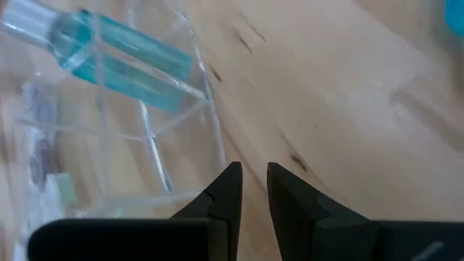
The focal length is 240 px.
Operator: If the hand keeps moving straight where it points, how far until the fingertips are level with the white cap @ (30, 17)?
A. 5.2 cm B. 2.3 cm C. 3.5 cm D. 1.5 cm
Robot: C. 3.5 cm
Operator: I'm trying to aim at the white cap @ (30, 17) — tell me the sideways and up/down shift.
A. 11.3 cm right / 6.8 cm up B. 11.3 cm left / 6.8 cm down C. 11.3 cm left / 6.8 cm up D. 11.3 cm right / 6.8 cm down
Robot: C. 11.3 cm left / 6.8 cm up
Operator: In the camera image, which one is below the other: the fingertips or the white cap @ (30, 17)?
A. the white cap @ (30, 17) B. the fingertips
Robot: B. the fingertips
